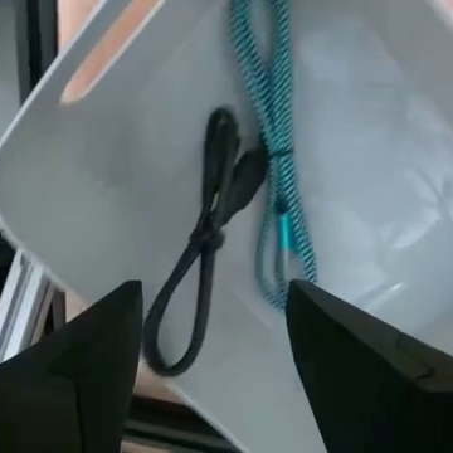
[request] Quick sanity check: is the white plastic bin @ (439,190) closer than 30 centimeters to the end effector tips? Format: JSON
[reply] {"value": true}
